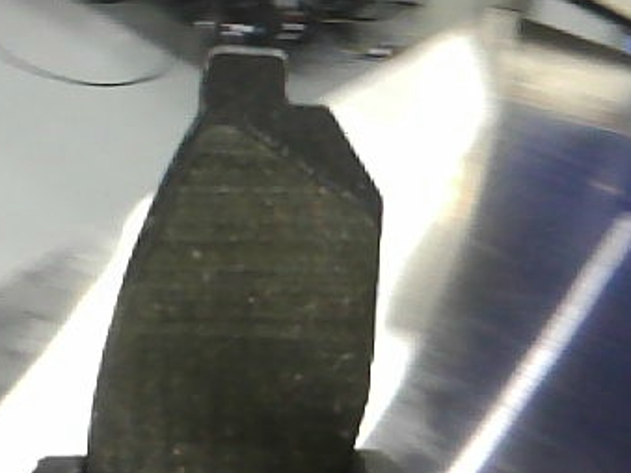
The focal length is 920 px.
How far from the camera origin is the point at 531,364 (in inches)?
16.33

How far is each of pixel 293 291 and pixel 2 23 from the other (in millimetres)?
2494

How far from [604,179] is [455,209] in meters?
0.09

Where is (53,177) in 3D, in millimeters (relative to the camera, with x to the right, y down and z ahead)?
(-543, -123, 1874)

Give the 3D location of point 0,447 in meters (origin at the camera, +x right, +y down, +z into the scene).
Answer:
(-0.124, 0.083, 0.349)

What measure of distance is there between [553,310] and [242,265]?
1.155 feet

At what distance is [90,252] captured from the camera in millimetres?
453

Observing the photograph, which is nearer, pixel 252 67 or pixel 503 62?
pixel 252 67

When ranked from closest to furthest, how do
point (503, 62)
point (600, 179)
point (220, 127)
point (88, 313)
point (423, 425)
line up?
point (220, 127) < point (423, 425) < point (88, 313) < point (600, 179) < point (503, 62)

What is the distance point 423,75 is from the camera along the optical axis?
0.62 m

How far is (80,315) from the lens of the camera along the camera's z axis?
41.2 cm

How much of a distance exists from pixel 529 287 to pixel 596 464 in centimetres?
10.4

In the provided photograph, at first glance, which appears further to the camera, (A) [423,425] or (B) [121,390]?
(A) [423,425]

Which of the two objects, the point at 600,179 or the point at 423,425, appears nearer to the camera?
the point at 423,425

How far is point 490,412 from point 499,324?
0.06 metres

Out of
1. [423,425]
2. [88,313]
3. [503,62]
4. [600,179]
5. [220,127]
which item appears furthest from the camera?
[503,62]

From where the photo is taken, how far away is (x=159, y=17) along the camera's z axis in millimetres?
2472

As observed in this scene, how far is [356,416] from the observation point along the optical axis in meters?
0.12

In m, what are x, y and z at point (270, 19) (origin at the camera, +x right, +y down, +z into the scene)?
(-0.110, -0.521, 2.256)

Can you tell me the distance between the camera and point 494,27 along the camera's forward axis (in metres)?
0.69

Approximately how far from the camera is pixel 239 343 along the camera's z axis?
11.6 centimetres

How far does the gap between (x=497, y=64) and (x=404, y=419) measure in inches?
12.91

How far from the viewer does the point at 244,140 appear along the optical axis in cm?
11.4
